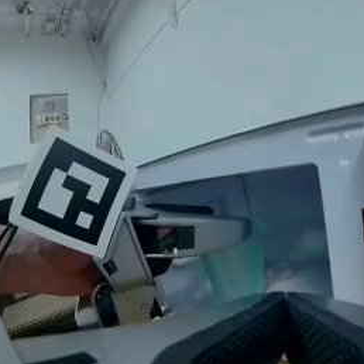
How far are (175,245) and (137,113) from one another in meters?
1.940

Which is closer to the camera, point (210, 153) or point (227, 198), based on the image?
point (210, 153)

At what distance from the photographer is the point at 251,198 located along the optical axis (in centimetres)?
48.3

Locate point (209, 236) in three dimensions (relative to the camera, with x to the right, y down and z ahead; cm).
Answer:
(2.2, 4.7, 18.8)

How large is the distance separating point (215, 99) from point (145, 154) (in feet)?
3.187

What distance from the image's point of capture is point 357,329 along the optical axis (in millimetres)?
49

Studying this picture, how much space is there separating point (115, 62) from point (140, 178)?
254.0cm

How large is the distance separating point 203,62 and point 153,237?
1.208 meters

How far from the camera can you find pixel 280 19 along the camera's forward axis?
0.716 meters

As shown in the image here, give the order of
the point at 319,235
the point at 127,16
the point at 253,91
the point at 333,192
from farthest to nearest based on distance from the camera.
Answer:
the point at 127,16 → the point at 253,91 → the point at 319,235 → the point at 333,192

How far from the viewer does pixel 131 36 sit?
1975 millimetres

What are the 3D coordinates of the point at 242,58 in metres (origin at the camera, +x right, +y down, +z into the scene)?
(0.236, -0.589, 0.921)

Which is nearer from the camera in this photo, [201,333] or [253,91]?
[201,333]

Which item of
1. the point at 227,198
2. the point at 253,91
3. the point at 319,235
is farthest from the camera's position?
the point at 253,91

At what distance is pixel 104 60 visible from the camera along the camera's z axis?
2689mm

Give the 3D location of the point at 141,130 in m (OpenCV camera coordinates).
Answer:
(-0.353, -0.430, 1.945)

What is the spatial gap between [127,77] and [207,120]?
130.6cm

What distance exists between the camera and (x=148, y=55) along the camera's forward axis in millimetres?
1701

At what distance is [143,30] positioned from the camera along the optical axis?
1.769m

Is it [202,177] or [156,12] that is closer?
[202,177]

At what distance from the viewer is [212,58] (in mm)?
1094

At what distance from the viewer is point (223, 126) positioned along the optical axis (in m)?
1.091

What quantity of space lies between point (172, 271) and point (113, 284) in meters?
0.202
